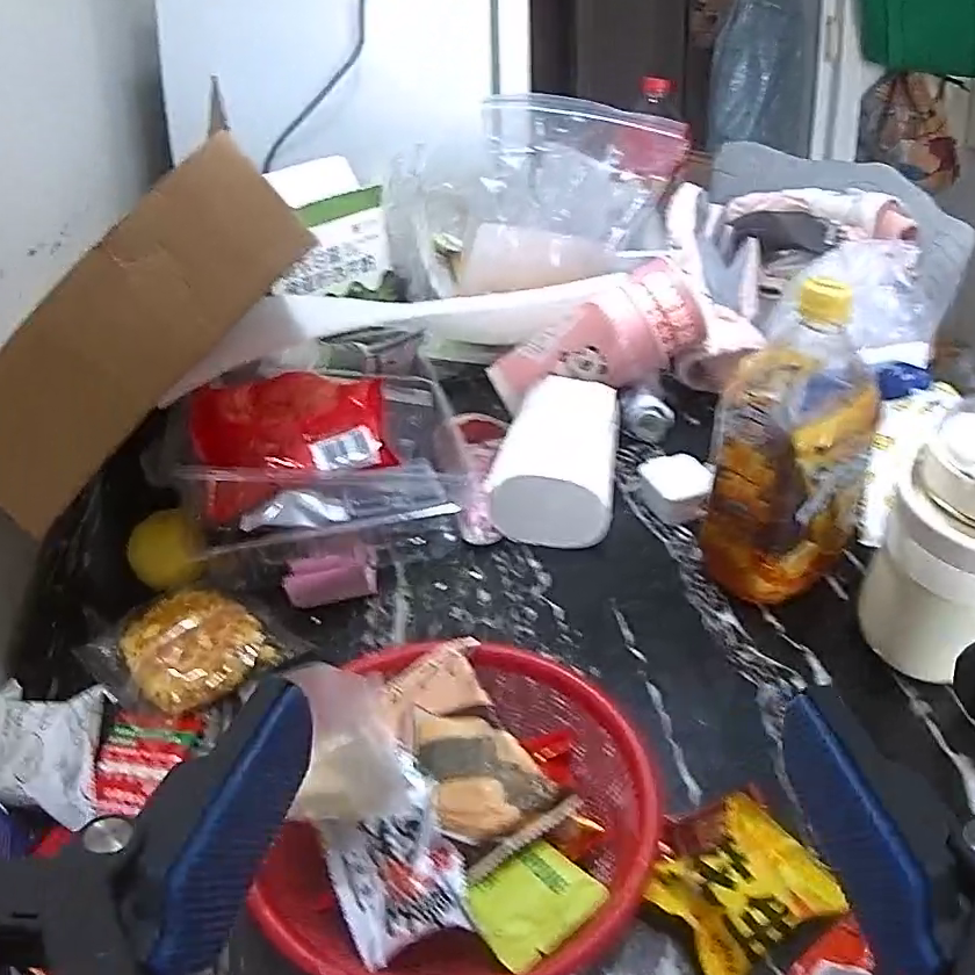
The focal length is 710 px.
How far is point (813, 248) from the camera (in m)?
0.69
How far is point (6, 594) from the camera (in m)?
0.41
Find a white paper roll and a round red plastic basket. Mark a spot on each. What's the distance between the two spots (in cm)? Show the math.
White paper roll: at (553, 474), depth ≈ 45.3 cm
Round red plastic basket: at (507, 673), depth ≈ 33.4 cm
Offset across the image ≈ 10.2 cm
Depth offset = 45.3 - 33.4 = 11.9 cm
Distance = sqrt(offset across the image^2 + depth offset^2) = sqrt(10.2^2 + 11.9^2) = 15.7 cm
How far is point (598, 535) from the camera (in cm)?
47.5
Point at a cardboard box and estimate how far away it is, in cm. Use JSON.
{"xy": [36, 417], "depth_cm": 30.4}
